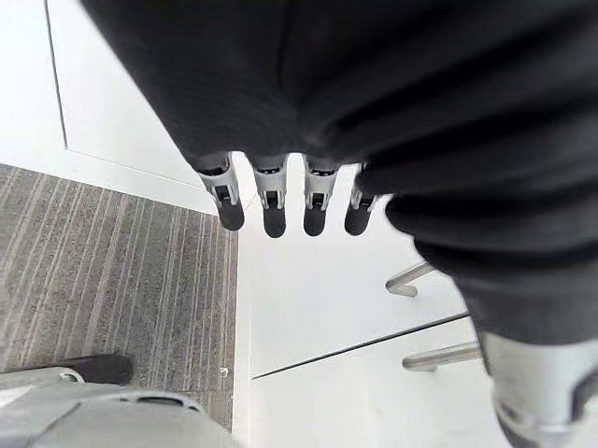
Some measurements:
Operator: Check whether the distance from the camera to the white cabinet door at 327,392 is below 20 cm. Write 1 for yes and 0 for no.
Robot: 0
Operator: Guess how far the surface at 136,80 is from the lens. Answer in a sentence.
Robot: The distance from the camera to the surface at 136,80 comes out to 6.7 cm.
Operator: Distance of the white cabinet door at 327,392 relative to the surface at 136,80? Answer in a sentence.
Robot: The distance of the surface at 136,80 from the white cabinet door at 327,392 is about 37.1 cm.
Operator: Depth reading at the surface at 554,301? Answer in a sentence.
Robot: Looking through the camera, the surface at 554,301 is about 5.9 cm away.
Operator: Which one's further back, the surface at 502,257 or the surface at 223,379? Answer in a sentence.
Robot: When the surface at 502,257 and the surface at 223,379 are compared by camera distance, the farther is the surface at 223,379.
